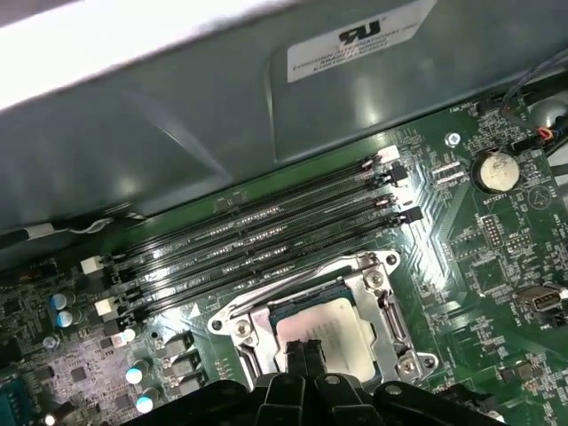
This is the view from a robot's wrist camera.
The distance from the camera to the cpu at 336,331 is 17.1cm.
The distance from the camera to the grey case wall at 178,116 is 7.8cm.
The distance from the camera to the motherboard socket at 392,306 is 17.3cm.
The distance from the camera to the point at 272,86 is 7.9cm.
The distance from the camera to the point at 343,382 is 11.0cm.
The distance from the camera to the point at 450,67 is 11.4cm.
